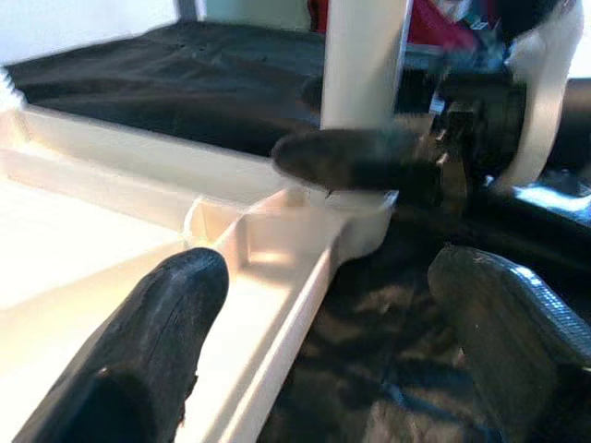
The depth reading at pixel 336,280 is 18.4 centimetres.
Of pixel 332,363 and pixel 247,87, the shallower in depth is pixel 332,363.
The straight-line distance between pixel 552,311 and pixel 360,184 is 10.2 centimetres.
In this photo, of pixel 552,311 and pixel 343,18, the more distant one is pixel 343,18.
